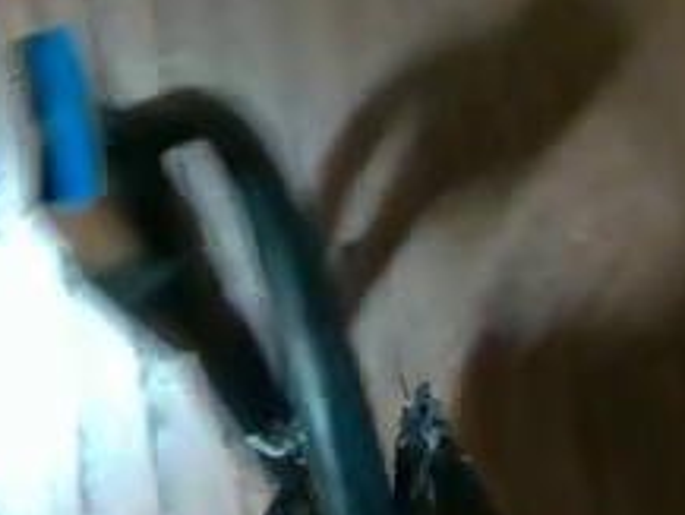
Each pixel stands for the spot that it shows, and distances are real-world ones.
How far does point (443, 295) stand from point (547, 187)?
0.016 m

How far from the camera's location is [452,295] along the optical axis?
0.374 ft

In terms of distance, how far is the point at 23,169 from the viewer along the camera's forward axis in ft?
0.399

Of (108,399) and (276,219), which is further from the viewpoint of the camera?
(108,399)

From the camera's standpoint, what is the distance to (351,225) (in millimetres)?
115

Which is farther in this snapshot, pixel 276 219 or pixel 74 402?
pixel 74 402

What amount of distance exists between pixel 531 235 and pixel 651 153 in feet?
0.051

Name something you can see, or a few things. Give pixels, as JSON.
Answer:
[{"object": "blue-tipped plug", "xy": [52, 124]}, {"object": "thin black cable", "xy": [269, 266]}]

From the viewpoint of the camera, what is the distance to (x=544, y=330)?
11.3cm

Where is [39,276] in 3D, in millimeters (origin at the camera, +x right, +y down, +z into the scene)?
(-36, 2, 123)

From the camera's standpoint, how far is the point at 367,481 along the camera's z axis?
0.283ft

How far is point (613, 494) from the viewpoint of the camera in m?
0.114

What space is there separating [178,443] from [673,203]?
6.2 cm

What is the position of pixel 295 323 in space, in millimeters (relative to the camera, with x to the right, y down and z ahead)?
(-4, 6, 92)

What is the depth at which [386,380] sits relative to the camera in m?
0.117

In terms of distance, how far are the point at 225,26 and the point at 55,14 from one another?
2.1 centimetres

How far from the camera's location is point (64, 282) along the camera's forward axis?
0.402 ft
